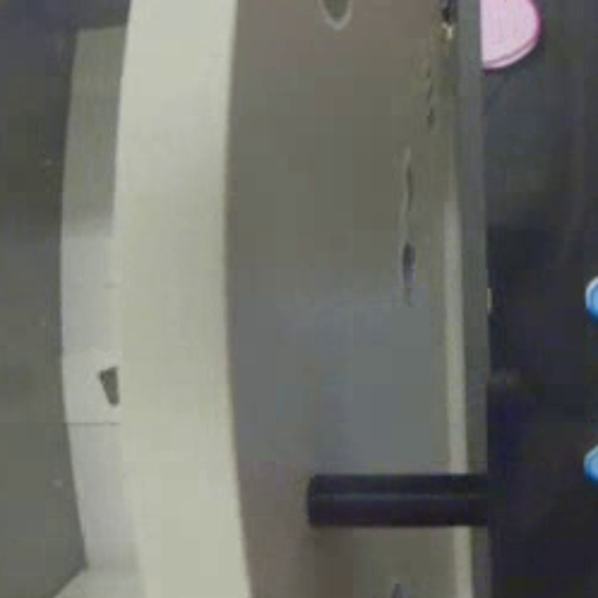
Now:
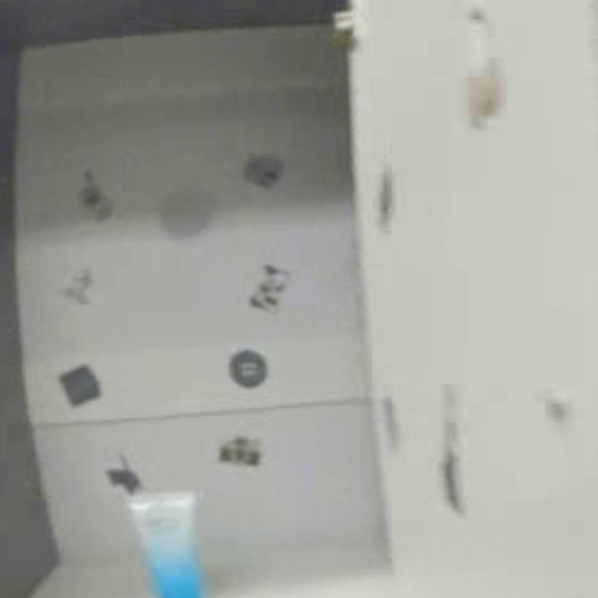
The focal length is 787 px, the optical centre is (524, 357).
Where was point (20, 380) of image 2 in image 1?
[58, 375]
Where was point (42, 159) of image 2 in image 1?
[91, 145]
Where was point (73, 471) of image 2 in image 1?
[104, 473]
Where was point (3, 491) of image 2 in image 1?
[27, 489]
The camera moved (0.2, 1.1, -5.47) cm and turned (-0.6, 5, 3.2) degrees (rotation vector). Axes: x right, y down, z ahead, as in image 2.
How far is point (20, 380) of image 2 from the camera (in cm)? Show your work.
Match in image 1: (58, 375)
Lens distortion: too large to triangulate
Estimated depth ≈ 66.5 cm
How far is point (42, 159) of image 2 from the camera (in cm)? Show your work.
Match in image 1: (91, 145)
Lens distortion: too large to triangulate
Estimated depth ≈ 68.2 cm
